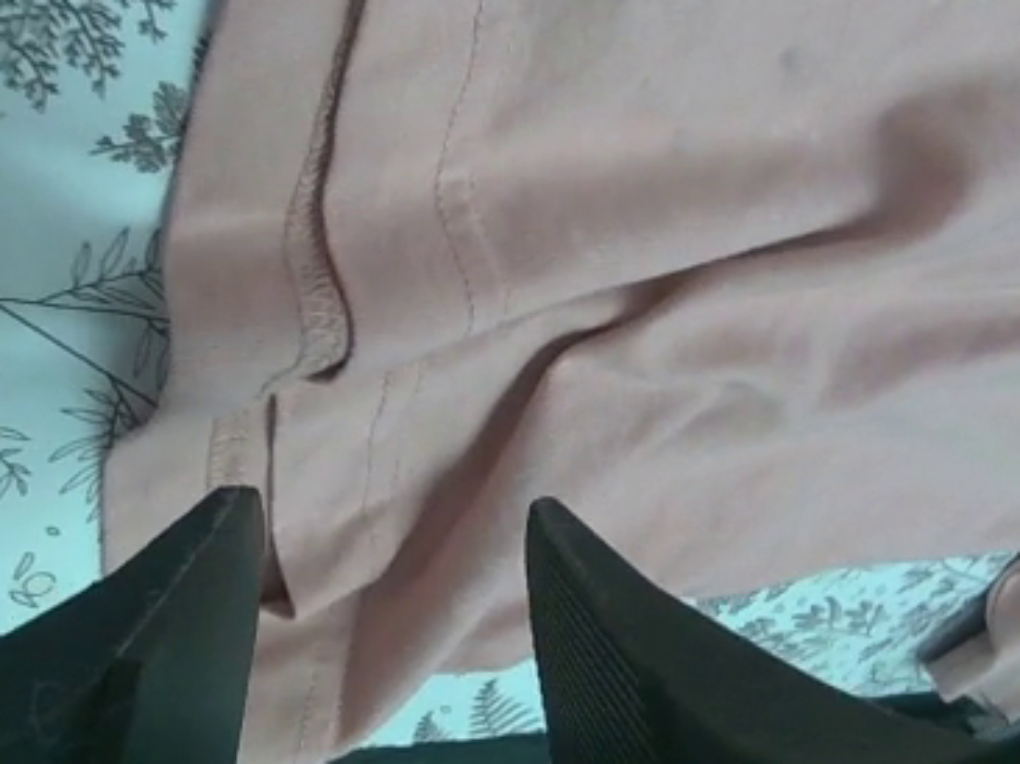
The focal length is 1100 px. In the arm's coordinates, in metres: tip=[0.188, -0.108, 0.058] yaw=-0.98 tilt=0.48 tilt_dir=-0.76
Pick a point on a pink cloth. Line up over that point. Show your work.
Pink cloth: at (745, 135)
Going straight down, the gripper lands at: (278, 346)
Gap right in the picture ≈ 0.091 m
Gap up in the picture ≈ 0.012 m
Picture right, in the arm's axes = (cos(yaw), sin(yaw)) = (cos(-0.98), sin(-0.98)) = (0.557, -0.830)
Picture up, in the arm's axes = (-sin(yaw), cos(yaw)) = (0.830, 0.557)
Move = gap right × picture right + gap up × picture up = 0.091 × (0.557, -0.830) + 0.012 × (0.830, 0.557) = (0.061, -0.069) m
Goal = tip + move = (0.188, -0.108) + (0.061, -0.069) = (0.249, -0.177) m
Distance to move = √(0.061² + (-0.069)²) = 0.092 m
Lined up before moving (within 0.02 m)? 0.092 ≥ 0.02, so no
